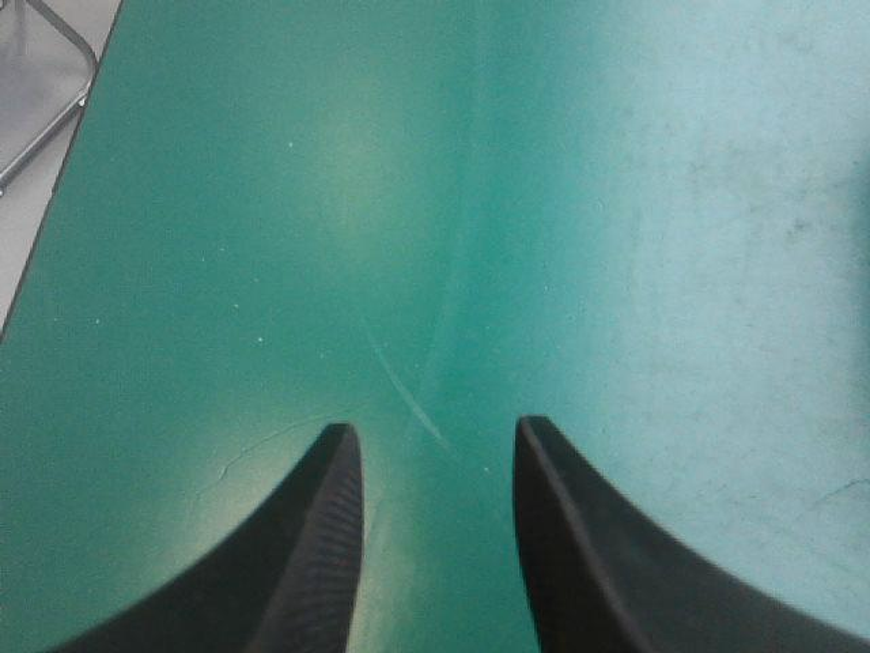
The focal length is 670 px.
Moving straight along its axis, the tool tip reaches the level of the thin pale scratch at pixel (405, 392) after 0.127 meters.
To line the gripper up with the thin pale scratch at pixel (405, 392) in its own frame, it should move 0.010 meters left and 0.055 meters down.
